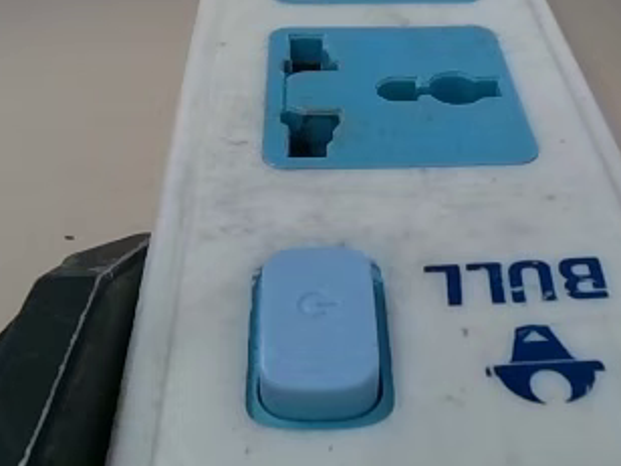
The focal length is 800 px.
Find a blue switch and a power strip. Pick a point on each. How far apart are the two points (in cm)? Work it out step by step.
Blue switch: pixel (319, 358), depth ≈ 6.7 cm
Power strip: pixel (428, 376), depth ≈ 6.9 cm
Gap in the image plane ≈ 1.0 cm
Depth gap = 6.9 − 6.7 = 0.2 cm
Distance = √(gap in the image plane² + depth gap²) = √(1.0² + 0.2²) = 1.0 cm
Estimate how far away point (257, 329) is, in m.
0.070
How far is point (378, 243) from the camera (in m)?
0.081
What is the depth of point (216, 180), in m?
0.088
